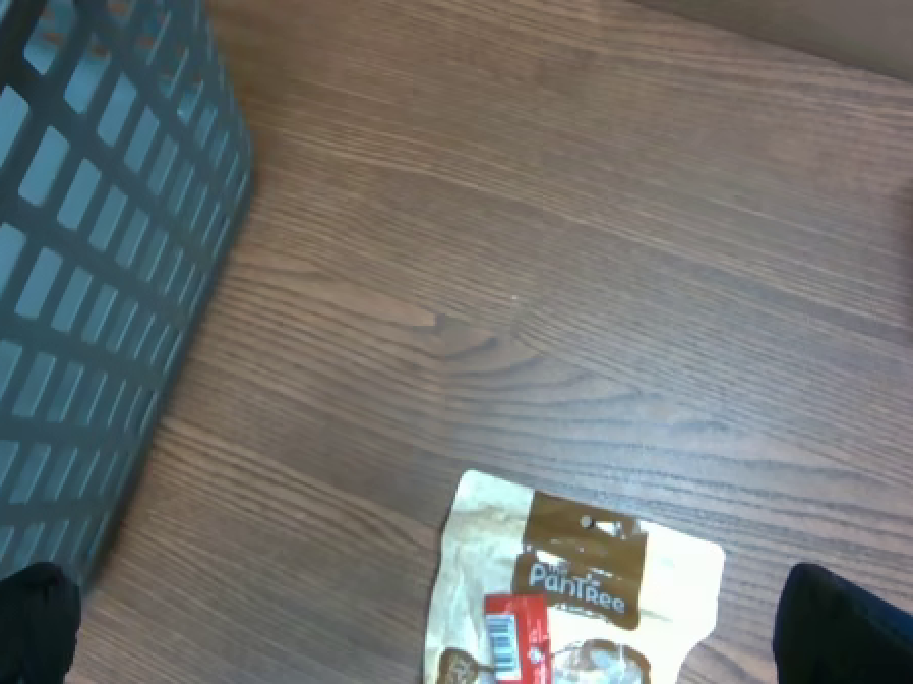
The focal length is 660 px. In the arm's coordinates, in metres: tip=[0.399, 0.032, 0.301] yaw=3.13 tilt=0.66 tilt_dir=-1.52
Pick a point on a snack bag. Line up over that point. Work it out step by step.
Snack bag: at (578, 589)
Spot straight below the gripper: (439, 530)
Gap right in the picture ≈ 0.076 m
Gap up in the picture ≈ -0.030 m
Picture right, in the arm's axes = (cos(yaw), sin(yaw)) = (cos(3.13), sin(3.13)) = (-1.000, 0.012)
Picture up, in the arm's axes = (-sin(yaw), cos(yaw)) = (-0.012, -1.000)
Move = gap right × picture right + gap up × picture up = 0.076 × (-1.000, 0.012) + (-0.030) × (-0.012, -1.000) = (-0.076, 0.031) m
Goal = tip + move = (0.399, 0.032) + (-0.076, 0.031) = (0.323, 0.063) m
Distance to move = √((-0.076)² + 0.031²) = 0.082 m
Lined up before the move (within 0.02 m)? 0.082 ≥ 0.02, so no
